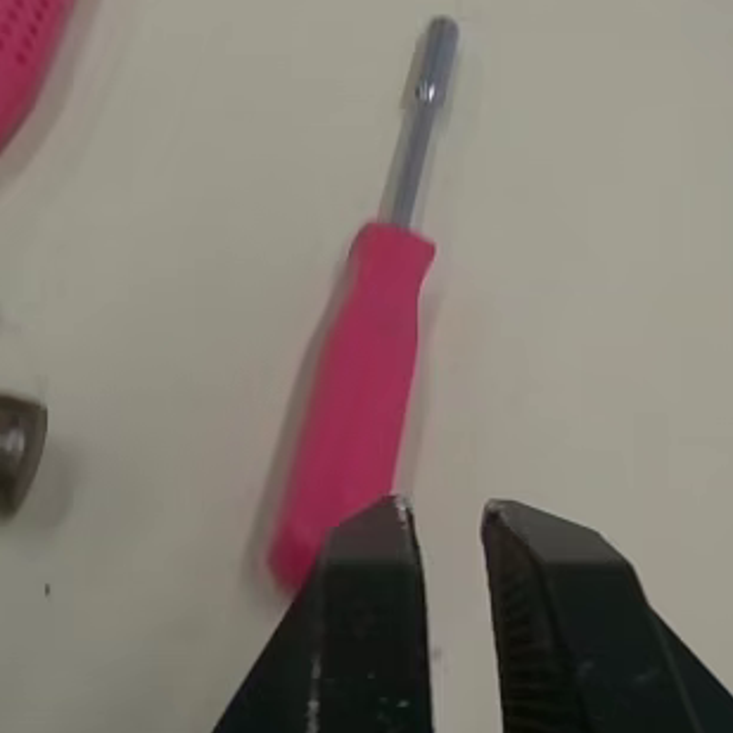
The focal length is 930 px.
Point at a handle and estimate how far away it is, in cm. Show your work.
Location: (364, 378)
Edge pixels: (311, 399), (405, 423)
Size in the image = √((405 − 311)² + (423 − 399)²) = 97 px
Physical size ≈ 1.9 cm
Depth = focal length × physical size / size in the image = 930 × 1.9 / 97 = 18.2 cm
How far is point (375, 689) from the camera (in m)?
0.065
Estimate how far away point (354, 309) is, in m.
0.189
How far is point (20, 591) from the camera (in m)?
0.161
